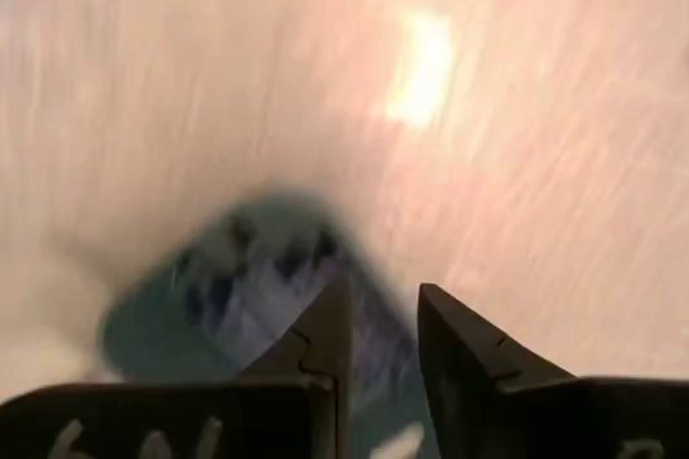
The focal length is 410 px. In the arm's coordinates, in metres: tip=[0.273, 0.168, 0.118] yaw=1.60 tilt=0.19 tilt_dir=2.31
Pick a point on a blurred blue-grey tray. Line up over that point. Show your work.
Blurred blue-grey tray: pixel (248, 287)
Where the gripper would land: (342, 223)
Offset right in the image ≈ -0.046 m
Offset up in the image ≈ -0.033 m
Image right, in the arm's axes = (cos(yaw), sin(yaw)) = (cos(1.60), sin(1.60)) = (-0.029, 1.000)
Image up, in the arm's axes = (-sin(yaw), cos(yaw)) = (-1.000, -0.029)
Move = offset right * image right + offset up * image up = -0.046 * (-0.029, 1.000) + (-0.033) * (-1.000, -0.029) = (0.034, -0.045) m
Target = tip + move = (0.273, 0.168) + (0.034, -0.045) = (0.307, 0.123) m
Distance to move = sqrt(0.034^2 + (-0.045)^2) = 0.056 m
Lined up to begin with (within 0.02 m)? 0.056 >= 0.02, so no
